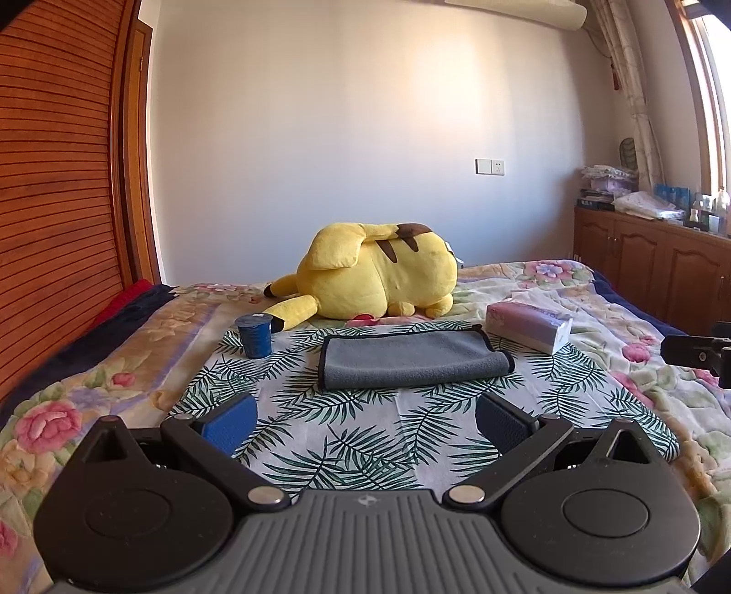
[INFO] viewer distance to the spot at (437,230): 1.75 m
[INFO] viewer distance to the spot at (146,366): 0.52 m
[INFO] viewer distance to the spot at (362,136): 1.57 m
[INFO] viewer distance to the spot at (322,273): 0.73 m
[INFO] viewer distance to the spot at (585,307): 0.79 m
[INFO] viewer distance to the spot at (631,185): 1.36 m
